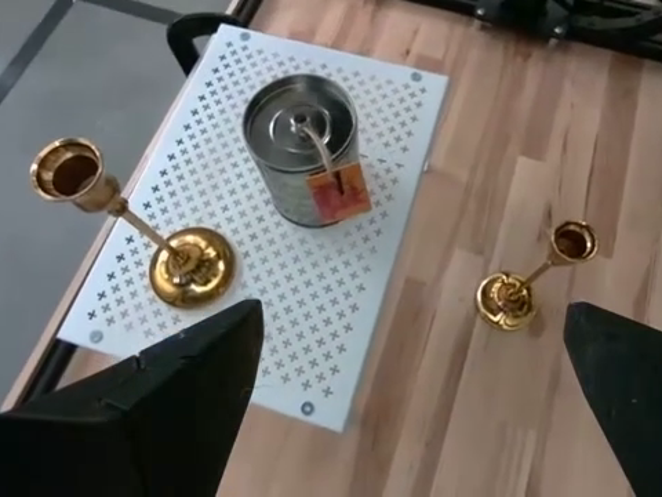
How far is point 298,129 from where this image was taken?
29.3 cm

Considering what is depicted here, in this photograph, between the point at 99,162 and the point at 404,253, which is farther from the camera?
the point at 404,253

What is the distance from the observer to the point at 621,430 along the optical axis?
0.08 meters

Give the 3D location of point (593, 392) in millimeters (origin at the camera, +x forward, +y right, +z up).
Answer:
(91, 57, -31)

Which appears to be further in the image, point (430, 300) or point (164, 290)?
point (430, 300)

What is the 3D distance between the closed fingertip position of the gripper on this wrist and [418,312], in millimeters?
393

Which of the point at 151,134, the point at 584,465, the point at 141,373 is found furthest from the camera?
the point at 151,134

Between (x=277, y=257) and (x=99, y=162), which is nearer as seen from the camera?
(x=99, y=162)

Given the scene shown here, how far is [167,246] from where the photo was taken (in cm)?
31.7

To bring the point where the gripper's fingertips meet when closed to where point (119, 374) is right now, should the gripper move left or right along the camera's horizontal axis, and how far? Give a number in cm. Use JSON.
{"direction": "left", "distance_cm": 5.5}

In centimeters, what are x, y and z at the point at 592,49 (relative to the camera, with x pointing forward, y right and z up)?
(58.8, 36.5, 27.9)

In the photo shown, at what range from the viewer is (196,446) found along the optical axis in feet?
0.26

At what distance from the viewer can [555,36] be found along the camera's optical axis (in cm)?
58.3

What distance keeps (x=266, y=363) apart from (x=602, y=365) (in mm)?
275

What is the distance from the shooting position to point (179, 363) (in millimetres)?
76

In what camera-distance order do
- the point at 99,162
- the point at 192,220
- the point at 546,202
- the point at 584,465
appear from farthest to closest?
the point at 546,202
the point at 584,465
the point at 192,220
the point at 99,162

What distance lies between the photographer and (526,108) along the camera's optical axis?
56.6 centimetres

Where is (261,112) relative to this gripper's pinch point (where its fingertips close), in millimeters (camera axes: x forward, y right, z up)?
(200, -67, 112)

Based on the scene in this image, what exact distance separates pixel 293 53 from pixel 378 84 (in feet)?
0.29

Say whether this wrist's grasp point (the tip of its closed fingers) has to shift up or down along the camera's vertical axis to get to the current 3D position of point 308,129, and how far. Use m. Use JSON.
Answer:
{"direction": "up", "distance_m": 0.097}

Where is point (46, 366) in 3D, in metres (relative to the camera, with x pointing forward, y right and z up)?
(0.499, -0.299, -0.125)

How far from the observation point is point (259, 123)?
0.30 meters

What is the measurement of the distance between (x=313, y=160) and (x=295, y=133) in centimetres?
2.6

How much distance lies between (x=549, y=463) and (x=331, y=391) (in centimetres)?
26.5

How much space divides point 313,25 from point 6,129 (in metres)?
1.56

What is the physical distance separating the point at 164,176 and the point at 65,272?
129.7cm

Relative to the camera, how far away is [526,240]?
0.50 metres
